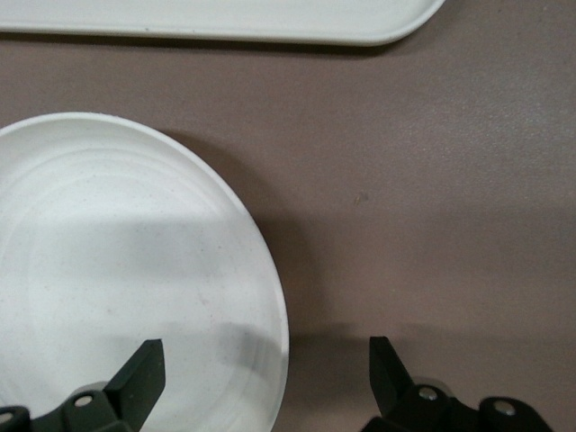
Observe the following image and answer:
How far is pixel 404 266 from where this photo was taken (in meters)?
0.160

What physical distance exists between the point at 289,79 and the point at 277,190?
0.170 ft

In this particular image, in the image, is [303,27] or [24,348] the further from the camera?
[24,348]

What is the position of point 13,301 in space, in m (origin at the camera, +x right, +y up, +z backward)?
(-0.151, -0.046, -0.188)

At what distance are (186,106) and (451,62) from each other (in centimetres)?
12.3

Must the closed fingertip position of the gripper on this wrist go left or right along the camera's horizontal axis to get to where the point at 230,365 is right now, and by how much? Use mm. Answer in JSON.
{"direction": "left", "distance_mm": 19}

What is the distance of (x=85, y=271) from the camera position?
182 mm

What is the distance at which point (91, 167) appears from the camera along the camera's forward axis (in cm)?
17.3

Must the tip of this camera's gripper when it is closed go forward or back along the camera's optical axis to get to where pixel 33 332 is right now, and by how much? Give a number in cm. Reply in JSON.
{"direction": "forward", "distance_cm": 2.5}

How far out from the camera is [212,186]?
156mm

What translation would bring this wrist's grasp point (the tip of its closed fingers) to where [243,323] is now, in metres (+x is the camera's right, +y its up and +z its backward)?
(-0.012, 0.008, -0.005)

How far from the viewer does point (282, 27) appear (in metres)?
0.156

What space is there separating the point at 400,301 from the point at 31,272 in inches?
7.60

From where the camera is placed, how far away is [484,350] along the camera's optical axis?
157 millimetres

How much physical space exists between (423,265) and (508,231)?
0.039m

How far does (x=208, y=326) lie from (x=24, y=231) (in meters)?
0.111

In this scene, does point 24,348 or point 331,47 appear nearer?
point 331,47

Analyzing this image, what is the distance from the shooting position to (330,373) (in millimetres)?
169

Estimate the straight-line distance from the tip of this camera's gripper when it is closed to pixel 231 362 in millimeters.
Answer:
23

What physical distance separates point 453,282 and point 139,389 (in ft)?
0.448

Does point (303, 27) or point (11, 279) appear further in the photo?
point (11, 279)

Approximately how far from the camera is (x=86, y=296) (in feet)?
0.600

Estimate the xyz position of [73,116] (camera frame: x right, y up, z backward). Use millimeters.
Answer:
(-93, 43, -148)

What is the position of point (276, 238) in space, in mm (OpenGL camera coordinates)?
(-7, -10, -168)

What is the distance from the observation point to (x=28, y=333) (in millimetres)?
189
